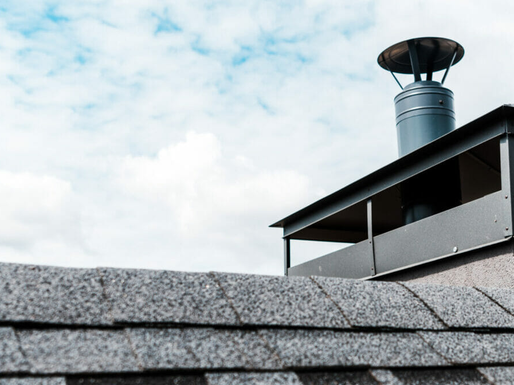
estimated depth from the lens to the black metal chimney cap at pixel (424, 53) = 2.48m
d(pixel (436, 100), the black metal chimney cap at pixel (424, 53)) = 0.17m
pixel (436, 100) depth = 2.46m
